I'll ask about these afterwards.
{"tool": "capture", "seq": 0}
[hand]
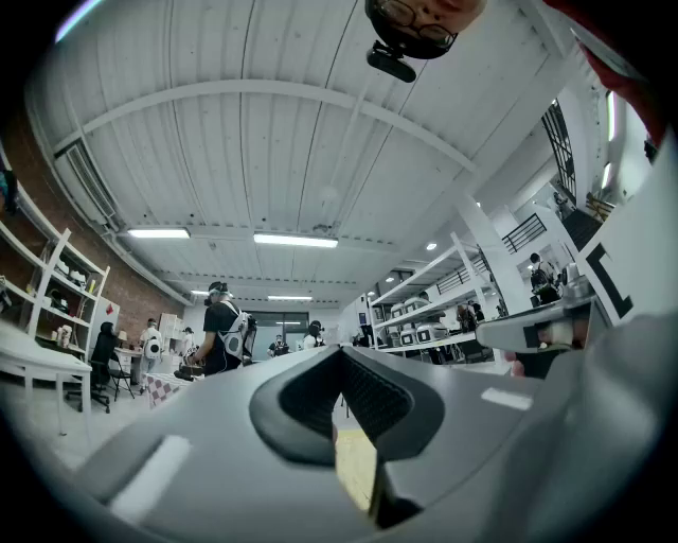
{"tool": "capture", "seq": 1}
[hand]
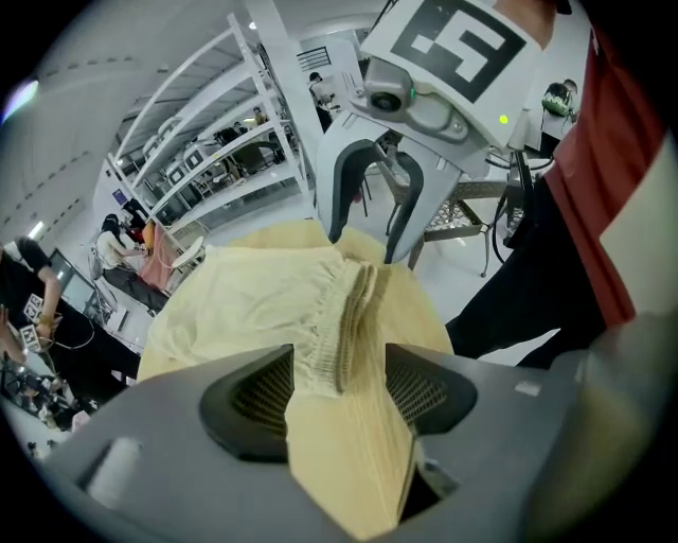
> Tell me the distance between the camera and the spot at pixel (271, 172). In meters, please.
1.44 metres
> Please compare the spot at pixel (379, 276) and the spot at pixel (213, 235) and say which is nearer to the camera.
the spot at pixel (379, 276)
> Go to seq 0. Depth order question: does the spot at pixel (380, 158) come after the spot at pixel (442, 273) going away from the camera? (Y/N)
N
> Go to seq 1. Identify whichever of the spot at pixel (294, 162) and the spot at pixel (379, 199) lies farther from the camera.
the spot at pixel (379, 199)
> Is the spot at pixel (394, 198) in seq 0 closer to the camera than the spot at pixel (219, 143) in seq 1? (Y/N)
N
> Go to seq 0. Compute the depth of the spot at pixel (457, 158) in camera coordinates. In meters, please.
1.40 metres
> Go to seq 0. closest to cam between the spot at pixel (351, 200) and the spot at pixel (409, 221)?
the spot at pixel (351, 200)
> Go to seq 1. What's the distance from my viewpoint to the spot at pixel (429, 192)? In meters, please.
0.10 metres
